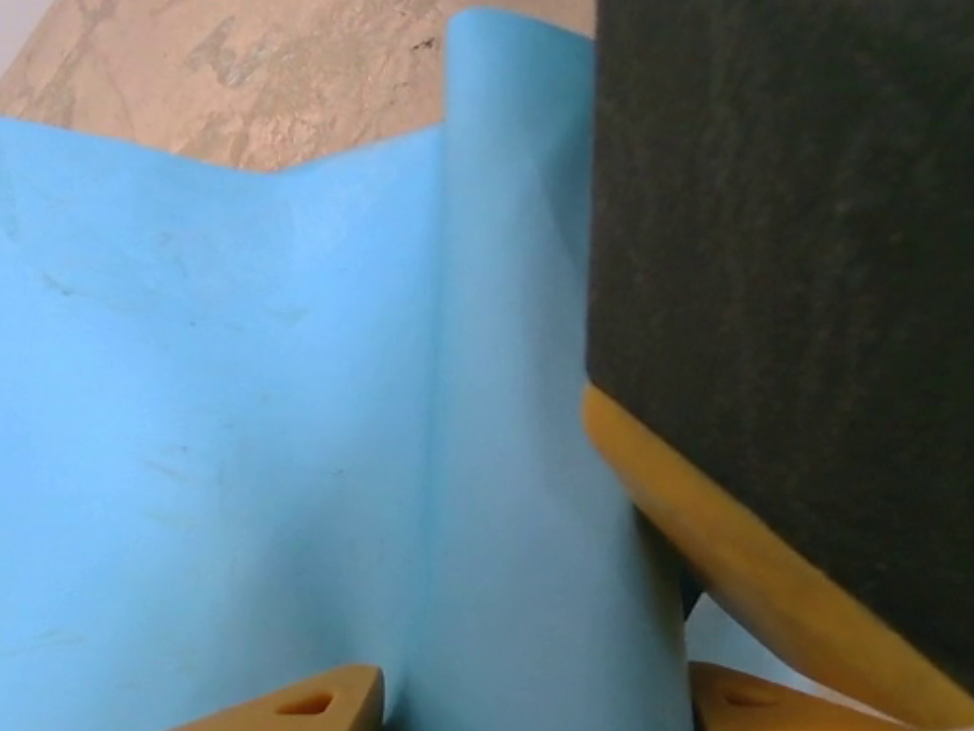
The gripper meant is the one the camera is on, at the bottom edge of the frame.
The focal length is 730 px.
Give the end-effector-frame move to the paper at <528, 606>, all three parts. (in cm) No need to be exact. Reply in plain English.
To get to the paper at <528, 606>: 0 cm to the right, 2 cm up and 1 cm back.
